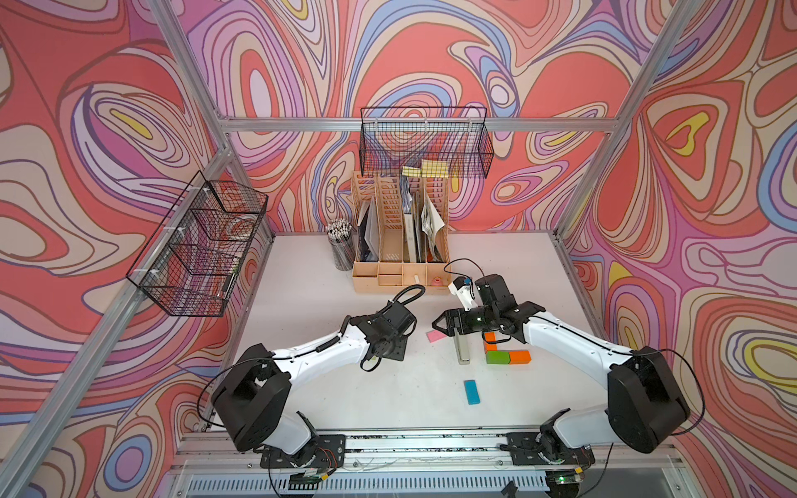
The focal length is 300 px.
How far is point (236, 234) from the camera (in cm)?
82.7
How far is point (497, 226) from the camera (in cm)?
125.7
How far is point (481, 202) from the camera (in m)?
1.17
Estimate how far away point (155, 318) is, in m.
0.70
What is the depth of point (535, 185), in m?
1.12
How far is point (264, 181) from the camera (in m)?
1.07
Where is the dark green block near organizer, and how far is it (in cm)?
(497, 357), 91.3 cm
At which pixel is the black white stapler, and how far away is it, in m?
(462, 344), 0.898 m
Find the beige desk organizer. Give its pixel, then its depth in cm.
(404, 221), 88.0 cm
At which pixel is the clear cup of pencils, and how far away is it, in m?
(341, 235), 0.977 m
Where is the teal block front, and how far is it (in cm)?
(472, 394), 83.2 cm
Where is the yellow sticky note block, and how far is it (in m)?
(429, 169), 0.844 m
